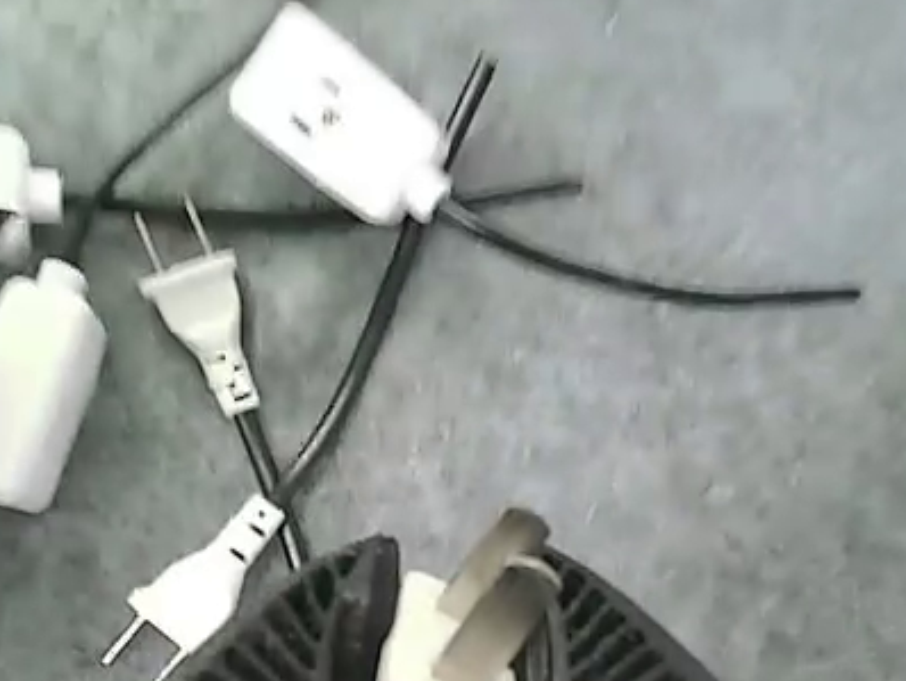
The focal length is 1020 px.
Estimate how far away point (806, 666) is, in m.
0.278
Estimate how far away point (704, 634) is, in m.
0.274
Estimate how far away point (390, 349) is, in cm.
27.0
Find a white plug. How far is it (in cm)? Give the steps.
Pixel: (308, 96)
Opposite edges: (255, 50), (438, 203)
Size in the image = √((438 - 255)² + (203 - 50)²) = 239 px
Physical size ≈ 5.8 cm
Depth = focal length · physical size / size in the image = 1020 · 5.8 / 239 = 24.8 cm
